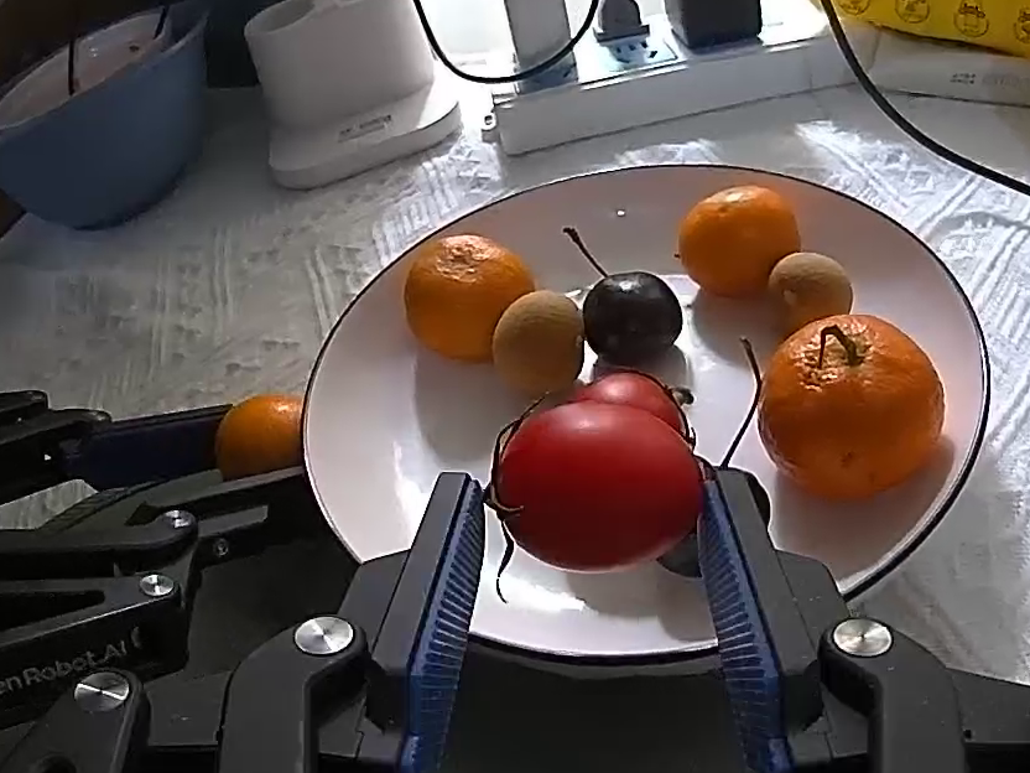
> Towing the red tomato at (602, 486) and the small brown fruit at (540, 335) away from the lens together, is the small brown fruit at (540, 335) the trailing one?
No.
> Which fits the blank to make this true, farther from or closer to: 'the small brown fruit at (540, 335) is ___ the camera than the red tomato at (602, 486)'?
Farther from.
